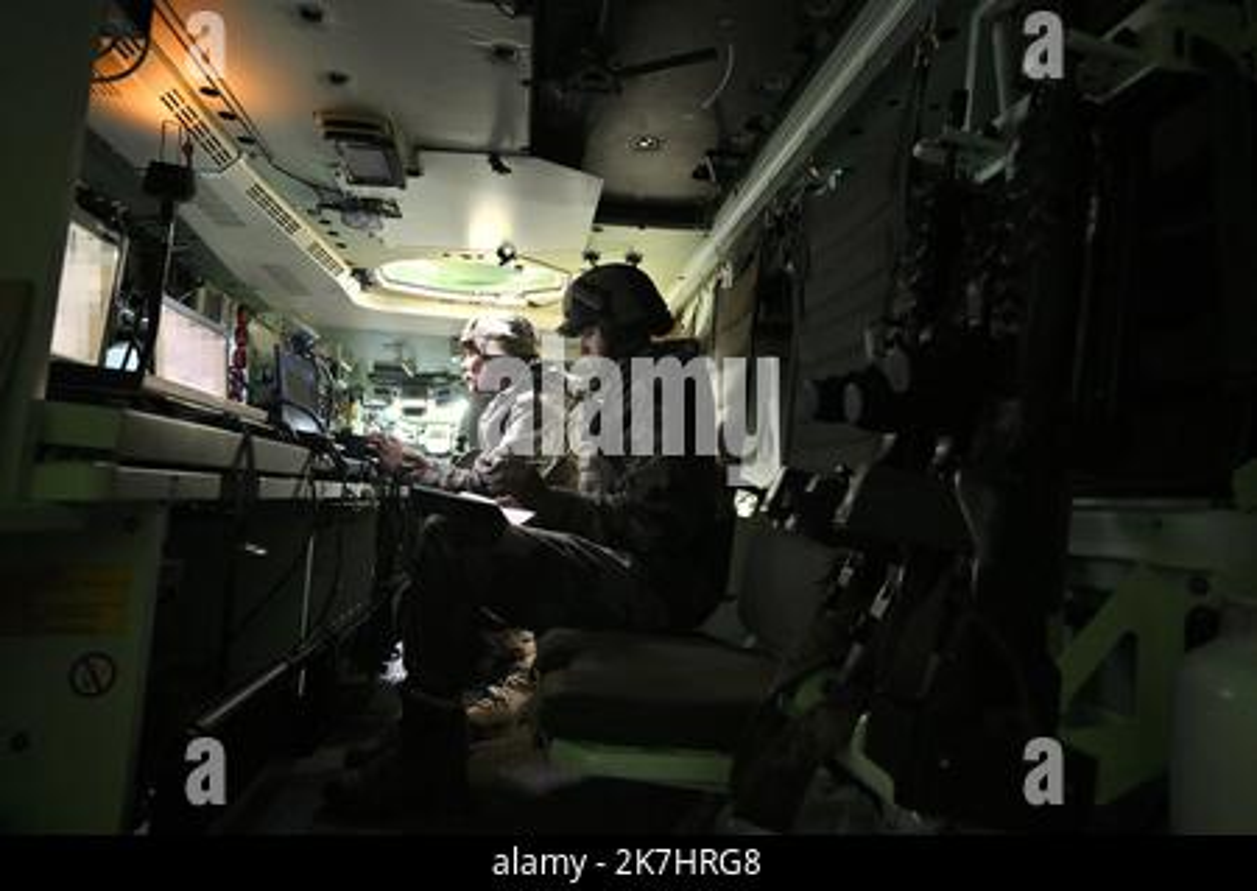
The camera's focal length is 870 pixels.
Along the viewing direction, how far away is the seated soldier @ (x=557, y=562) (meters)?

about 1.94 metres

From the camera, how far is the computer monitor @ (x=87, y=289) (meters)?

about 1.78 metres

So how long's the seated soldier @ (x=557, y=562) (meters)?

about 1.33 metres

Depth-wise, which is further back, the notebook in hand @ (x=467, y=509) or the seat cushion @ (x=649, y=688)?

the notebook in hand

